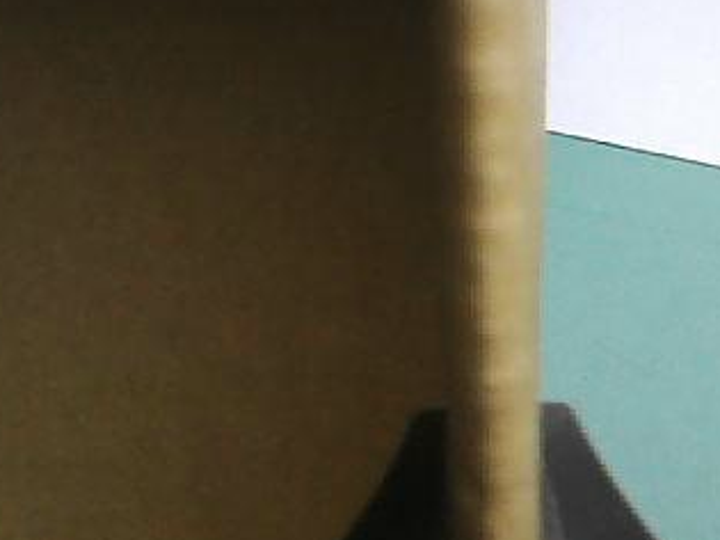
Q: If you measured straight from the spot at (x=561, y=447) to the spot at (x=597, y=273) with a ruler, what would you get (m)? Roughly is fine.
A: 0.49 m
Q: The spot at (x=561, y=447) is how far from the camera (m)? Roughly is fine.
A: 0.11 m
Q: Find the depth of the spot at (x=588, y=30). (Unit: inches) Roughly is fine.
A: 27 in
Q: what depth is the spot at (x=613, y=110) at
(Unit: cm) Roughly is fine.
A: 66 cm
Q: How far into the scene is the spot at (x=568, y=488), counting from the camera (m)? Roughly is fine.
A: 0.10 m
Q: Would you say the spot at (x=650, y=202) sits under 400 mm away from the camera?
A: no
